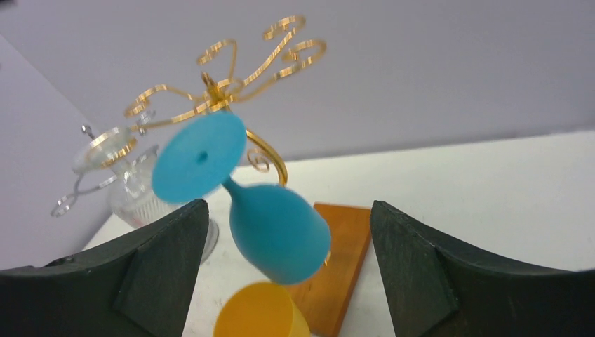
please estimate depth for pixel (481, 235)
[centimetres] The depth is 42.9cm.
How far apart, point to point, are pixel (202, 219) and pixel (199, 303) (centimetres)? About 46.6cm, straight-line.
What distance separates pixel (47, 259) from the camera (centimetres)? It's roughly 74.7cm from the lens.
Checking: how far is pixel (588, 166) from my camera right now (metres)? Its depth is about 0.442m.
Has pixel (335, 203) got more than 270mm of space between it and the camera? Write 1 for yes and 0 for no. 1
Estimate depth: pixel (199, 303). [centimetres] The depth is 53.2cm.
